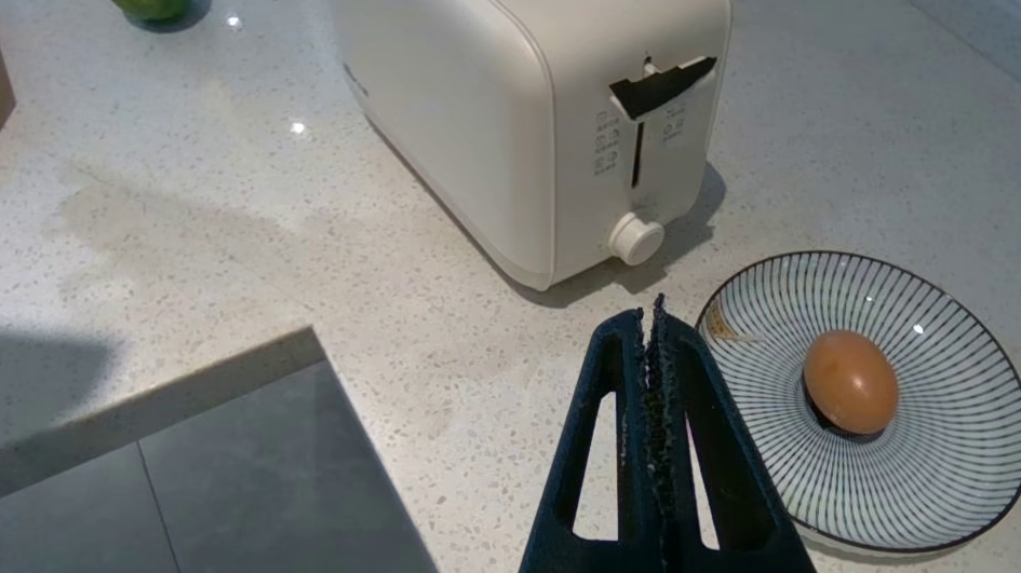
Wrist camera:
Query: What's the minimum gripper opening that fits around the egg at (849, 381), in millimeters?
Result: ~53 mm
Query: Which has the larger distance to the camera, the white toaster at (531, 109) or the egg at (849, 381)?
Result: the egg
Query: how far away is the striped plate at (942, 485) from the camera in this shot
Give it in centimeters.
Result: ~36.3 cm
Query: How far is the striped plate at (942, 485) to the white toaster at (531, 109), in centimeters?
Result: ~28.1 cm
